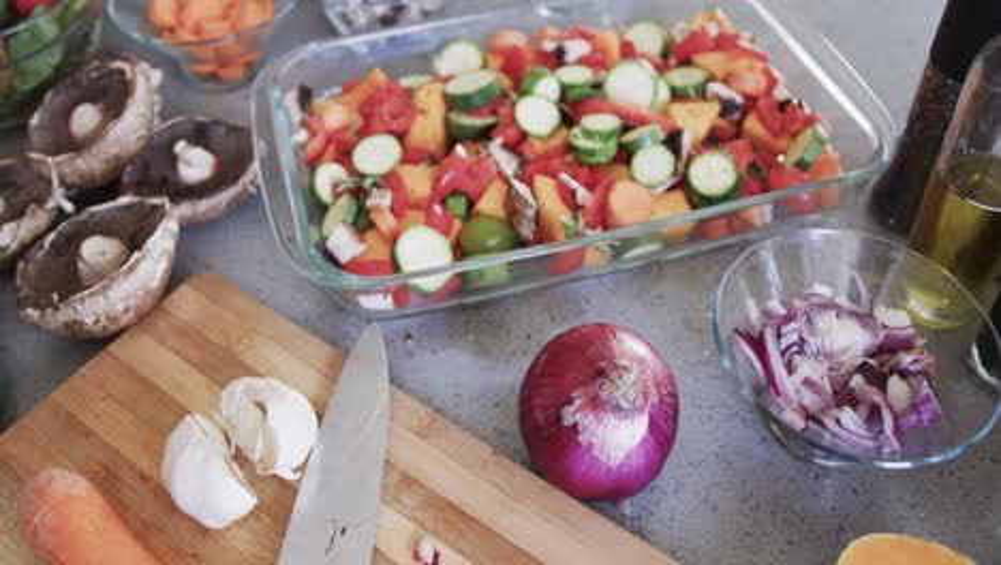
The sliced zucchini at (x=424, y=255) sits 28.4 inches from the camera.
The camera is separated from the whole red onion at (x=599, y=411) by 24.4 inches.
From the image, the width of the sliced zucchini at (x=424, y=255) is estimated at 1.4 inches.
